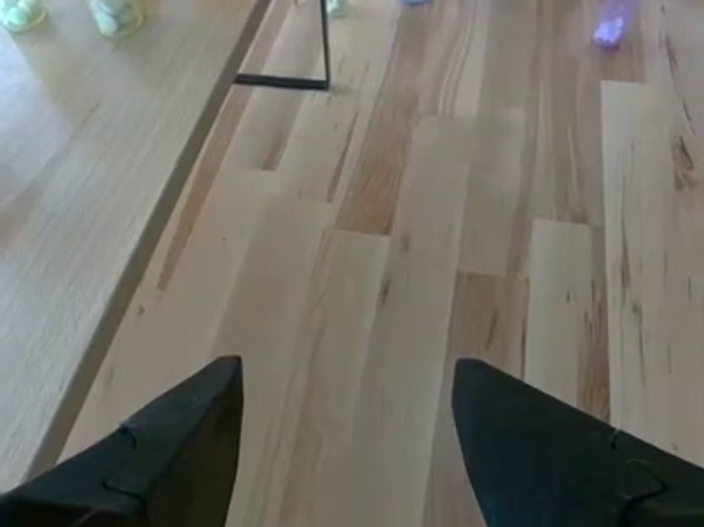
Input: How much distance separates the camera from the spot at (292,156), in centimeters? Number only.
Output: 41.9
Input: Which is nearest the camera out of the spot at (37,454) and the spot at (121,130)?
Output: spot at (37,454)
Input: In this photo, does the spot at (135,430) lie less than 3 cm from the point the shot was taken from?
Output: no
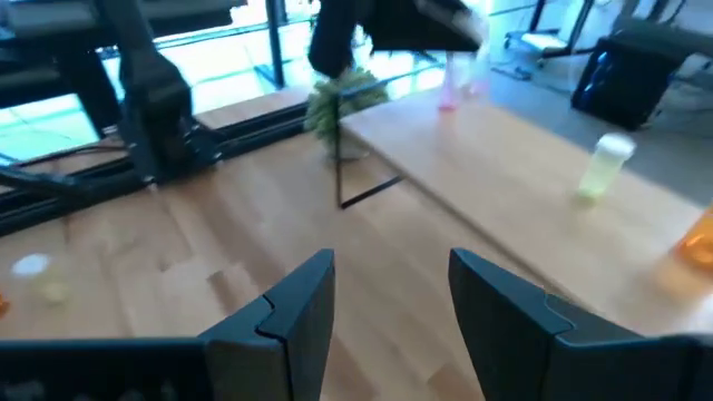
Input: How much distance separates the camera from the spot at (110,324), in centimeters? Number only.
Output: 38.7
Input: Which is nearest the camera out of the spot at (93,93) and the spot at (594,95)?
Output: spot at (93,93)
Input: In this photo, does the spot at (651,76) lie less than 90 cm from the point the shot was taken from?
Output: no
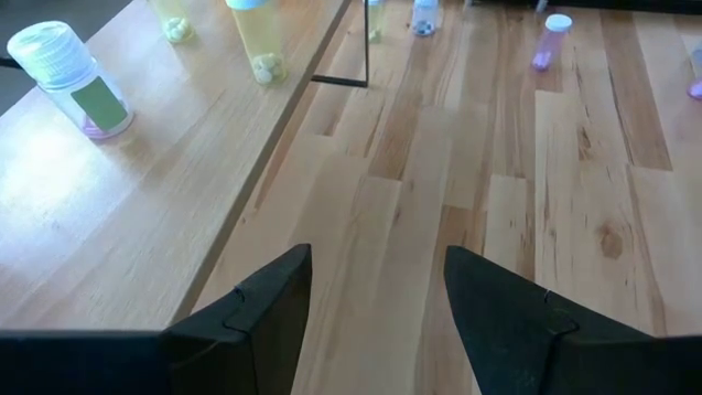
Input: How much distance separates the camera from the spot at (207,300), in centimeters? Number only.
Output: 31.8
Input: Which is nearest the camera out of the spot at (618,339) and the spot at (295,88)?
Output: spot at (618,339)
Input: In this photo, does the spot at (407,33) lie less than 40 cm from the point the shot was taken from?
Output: no
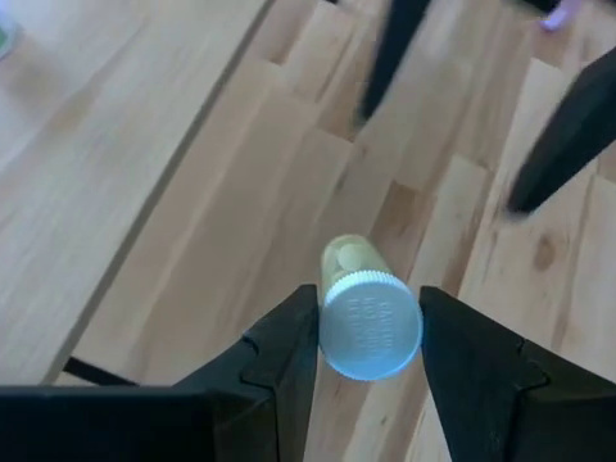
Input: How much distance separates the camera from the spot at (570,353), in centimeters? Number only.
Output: 33.6
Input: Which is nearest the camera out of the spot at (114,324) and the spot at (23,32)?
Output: spot at (23,32)
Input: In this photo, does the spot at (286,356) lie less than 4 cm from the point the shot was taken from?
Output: no
